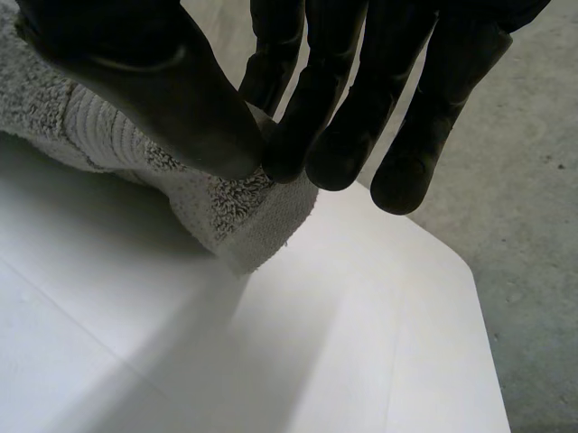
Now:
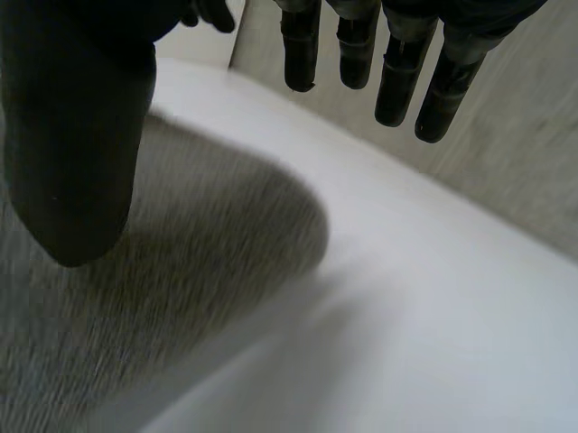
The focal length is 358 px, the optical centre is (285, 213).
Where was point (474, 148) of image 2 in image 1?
[222, 37]
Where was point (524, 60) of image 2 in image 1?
out of view
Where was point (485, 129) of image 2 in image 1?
[229, 19]
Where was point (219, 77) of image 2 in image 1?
out of view
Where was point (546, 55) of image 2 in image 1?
out of view
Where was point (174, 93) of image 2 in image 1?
out of view
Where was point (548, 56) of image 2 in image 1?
out of view
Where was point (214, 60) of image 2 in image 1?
out of view
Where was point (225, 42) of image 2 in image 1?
out of view
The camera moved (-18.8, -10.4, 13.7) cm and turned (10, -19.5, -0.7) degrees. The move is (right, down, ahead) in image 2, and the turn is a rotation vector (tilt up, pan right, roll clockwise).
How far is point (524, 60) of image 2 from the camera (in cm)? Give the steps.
In image 1: out of view, so can't triangulate
Depth ≈ 52.2 cm
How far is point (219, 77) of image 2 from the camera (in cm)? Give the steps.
In image 1: out of view, so can't triangulate
Depth ≈ 77.7 cm
